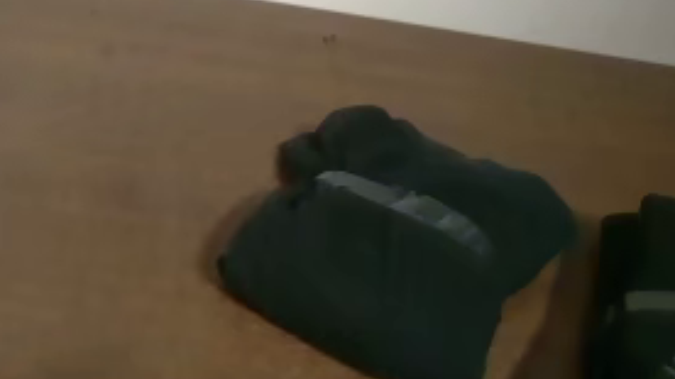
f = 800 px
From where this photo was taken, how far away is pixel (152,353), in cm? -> Looks like 31.0 cm.
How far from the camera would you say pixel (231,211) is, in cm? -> It's roughly 39.6 cm from the lens.
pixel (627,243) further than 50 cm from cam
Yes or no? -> No
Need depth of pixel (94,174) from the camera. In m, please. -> 0.389 m or so.
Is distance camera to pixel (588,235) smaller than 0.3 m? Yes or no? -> No
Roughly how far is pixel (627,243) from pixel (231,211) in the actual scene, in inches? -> I'd say 7.5 in.
